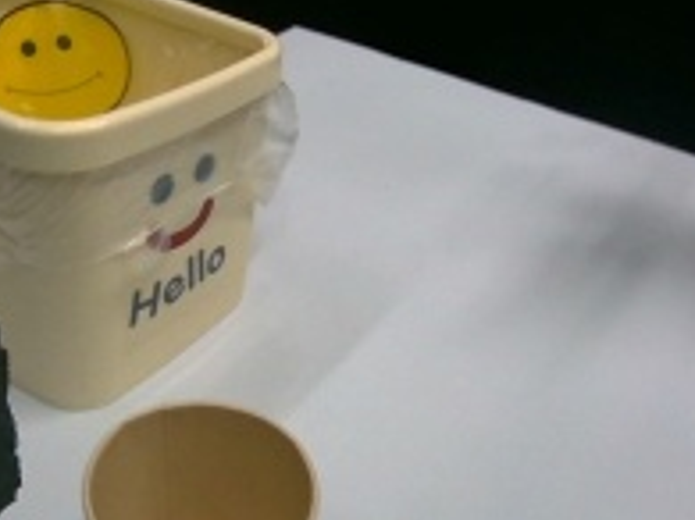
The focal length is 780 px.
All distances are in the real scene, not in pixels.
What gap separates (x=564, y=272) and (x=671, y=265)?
86mm

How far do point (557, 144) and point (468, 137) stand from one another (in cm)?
7.9

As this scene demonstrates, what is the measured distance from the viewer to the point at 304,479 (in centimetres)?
25.1

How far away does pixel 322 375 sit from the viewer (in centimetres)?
40.6

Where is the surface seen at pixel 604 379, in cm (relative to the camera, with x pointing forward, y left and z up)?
(43.3, -14.3, -6.7)

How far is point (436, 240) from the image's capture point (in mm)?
532

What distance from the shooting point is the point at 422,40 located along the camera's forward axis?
1.572 m

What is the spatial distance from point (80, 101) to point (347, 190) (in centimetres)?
20.2

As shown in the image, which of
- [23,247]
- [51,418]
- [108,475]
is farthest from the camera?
[51,418]

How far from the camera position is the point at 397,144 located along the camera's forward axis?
644 mm

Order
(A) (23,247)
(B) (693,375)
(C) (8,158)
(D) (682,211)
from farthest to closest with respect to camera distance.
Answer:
1. (D) (682,211)
2. (B) (693,375)
3. (A) (23,247)
4. (C) (8,158)

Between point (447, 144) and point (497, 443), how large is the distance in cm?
33.2

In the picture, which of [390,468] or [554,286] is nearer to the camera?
[390,468]

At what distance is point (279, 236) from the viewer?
509mm

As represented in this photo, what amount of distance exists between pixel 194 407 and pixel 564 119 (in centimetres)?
56.6

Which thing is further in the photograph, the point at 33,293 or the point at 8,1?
the point at 8,1

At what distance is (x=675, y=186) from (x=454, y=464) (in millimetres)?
391

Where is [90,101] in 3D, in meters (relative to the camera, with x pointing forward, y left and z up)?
(0.448, 0.148, 0.091)

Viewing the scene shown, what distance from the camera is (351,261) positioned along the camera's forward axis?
0.497m

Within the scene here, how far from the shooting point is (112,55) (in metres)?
0.441

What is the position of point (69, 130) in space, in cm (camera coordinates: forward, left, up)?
(27.5, 9.9, 4.6)

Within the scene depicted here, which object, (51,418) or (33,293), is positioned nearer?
(33,293)

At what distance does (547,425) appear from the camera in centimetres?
39.6
